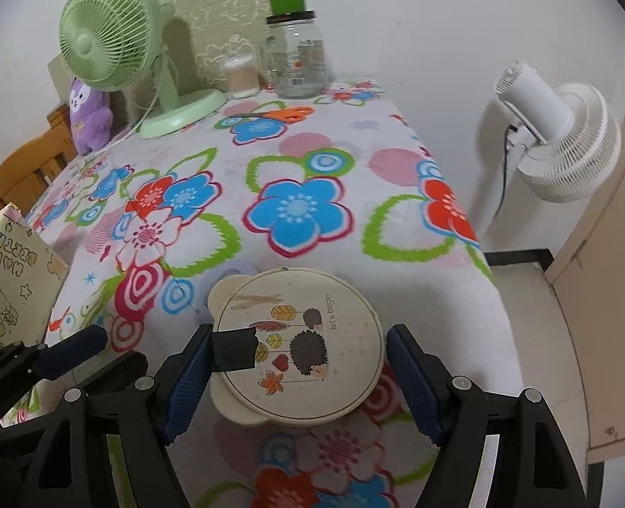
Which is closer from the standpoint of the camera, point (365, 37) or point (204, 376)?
point (204, 376)

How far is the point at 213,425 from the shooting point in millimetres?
107

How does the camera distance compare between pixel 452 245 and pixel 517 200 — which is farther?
pixel 517 200

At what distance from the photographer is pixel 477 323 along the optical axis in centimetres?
12.7

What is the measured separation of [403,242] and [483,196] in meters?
0.687

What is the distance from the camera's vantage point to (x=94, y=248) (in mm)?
203

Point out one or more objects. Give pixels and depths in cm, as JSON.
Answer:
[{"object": "flowered tablecloth", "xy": [297, 212], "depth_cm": 19.6}, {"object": "hedgehog lid", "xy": [300, 347], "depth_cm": 10.5}]

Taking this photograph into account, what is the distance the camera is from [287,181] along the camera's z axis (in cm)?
22.1

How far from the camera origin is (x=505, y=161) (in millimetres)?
412

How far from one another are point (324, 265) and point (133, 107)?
2.045 feet

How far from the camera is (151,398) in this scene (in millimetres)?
63

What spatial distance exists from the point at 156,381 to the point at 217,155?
0.259 metres

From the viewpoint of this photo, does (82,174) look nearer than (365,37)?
Yes

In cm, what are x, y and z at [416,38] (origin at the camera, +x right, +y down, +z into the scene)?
(20.8, -42.0, 37.5)

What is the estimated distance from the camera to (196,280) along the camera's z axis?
0.165 metres

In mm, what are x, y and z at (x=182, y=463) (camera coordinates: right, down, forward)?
(-64, 105, 93)

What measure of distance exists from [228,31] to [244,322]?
0.539 meters

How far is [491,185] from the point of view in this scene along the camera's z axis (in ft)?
2.079
